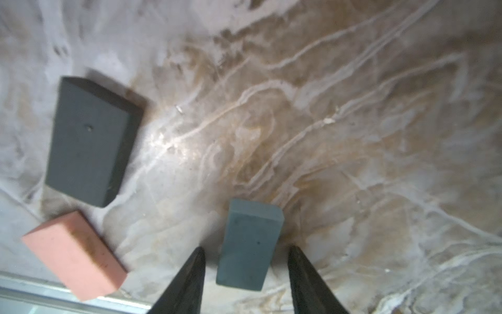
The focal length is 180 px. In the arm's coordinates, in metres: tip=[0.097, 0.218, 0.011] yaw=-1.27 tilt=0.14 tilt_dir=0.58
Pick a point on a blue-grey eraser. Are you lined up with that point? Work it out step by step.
Blue-grey eraser: pixel (249, 244)
Where the gripper would land: (248, 256)
Gap right in the picture ≈ 0.001 m
Gap up in the picture ≈ 0.016 m
Picture right, in the arm's axes = (cos(yaw), sin(yaw)) = (cos(-1.27), sin(-1.27)) = (0.296, -0.955)
Picture up, in the arm's axes = (-sin(yaw), cos(yaw)) = (0.955, 0.296)
Move = gap right × picture right + gap up × picture up = 0.001 × (0.296, -0.955) + 0.016 × (0.955, 0.296) = (0.016, 0.004) m
Target = tip + move = (0.097, 0.218) + (0.016, 0.004) = (0.113, 0.222) m
Distance to move = √(0.016² + 0.004²) = 0.016 m
Lined up (within 0.02 m)? 0.016 < 0.02, so yes
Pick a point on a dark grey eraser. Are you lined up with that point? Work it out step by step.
Dark grey eraser: pixel (86, 141)
Where the gripper would land: (248, 256)
Gap right in the picture ≈ -0.060 m
Gap up in the picture ≈ 0.063 m
Picture right, in the arm's axes = (cos(yaw), sin(yaw)) = (cos(-1.27), sin(-1.27)) = (0.296, -0.955)
Picture up, in the arm's axes = (-sin(yaw), cos(yaw)) = (0.955, 0.296)
Move = gap right × picture right + gap up × picture up = -0.060 × (0.296, -0.955) + 0.063 × (0.955, 0.296) = (0.042, 0.076) m
Target = tip + move = (0.097, 0.218) + (0.042, 0.076) = (0.139, 0.294) m
Distance to move = √(0.042² + 0.076²) = 0.087 m
Lined up (within 0.02 m)? 0.087 ≥ 0.02, so no
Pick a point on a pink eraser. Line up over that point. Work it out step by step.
Pink eraser: pixel (74, 256)
Where the gripper would land: (248, 256)
Gap right in the picture ≈ -0.083 m
Gap up in the picture ≈ 0.009 m
Picture right, in the arm's axes = (cos(yaw), sin(yaw)) = (cos(-1.27), sin(-1.27)) = (0.296, -0.955)
Picture up, in the arm's axes = (-sin(yaw), cos(yaw)) = (0.955, 0.296)
Move = gap right × picture right + gap up × picture up = -0.083 × (0.296, -0.955) + 0.009 × (0.955, 0.296) = (-0.016, 0.082) m
Target = tip + move = (0.097, 0.218) + (-0.016, 0.082) = (0.081, 0.300) m
Distance to move = √((-0.016)² + 0.082²) = 0.084 m
Lined up before moving (within 0.02 m)? 0.084 ≥ 0.02, so no
